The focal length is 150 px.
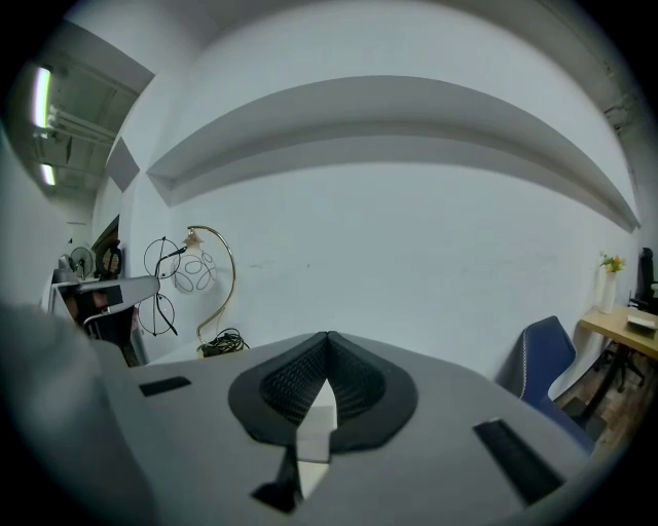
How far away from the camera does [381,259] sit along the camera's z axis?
0.381 meters

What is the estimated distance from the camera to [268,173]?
16.64 inches

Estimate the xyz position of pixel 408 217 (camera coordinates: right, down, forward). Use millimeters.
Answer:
(198, -109, 364)

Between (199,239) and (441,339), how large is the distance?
73.7 centimetres

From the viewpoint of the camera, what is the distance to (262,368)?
0.061 meters

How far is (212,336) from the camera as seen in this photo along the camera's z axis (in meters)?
0.490

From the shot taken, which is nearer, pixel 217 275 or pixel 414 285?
pixel 414 285

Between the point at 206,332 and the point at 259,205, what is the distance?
0.547m

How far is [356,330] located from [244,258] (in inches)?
15.64

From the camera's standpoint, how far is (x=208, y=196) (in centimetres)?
47.0

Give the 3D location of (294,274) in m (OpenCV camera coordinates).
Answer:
(-0.100, 0.041, 0.424)

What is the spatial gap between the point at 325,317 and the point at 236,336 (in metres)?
0.320

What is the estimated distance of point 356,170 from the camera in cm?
38.0

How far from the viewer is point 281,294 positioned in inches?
17.03

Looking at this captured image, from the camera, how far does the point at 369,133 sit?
0.365 meters

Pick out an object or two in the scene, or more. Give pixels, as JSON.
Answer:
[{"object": "glasses", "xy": [157, 313]}]

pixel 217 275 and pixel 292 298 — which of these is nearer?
pixel 292 298
